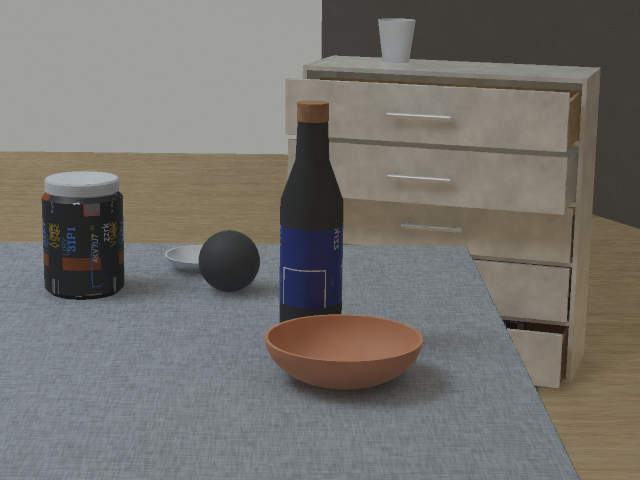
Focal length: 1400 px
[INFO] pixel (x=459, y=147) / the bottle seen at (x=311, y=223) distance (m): 1.9
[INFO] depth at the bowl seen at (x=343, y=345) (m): 1.3
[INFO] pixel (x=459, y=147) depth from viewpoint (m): 3.2
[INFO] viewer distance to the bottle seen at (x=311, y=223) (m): 1.3
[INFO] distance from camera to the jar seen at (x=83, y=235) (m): 1.5
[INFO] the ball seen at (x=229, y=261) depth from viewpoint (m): 1.5
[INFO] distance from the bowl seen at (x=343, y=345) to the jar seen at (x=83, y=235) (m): 0.3
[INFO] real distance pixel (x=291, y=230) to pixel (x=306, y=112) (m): 0.1
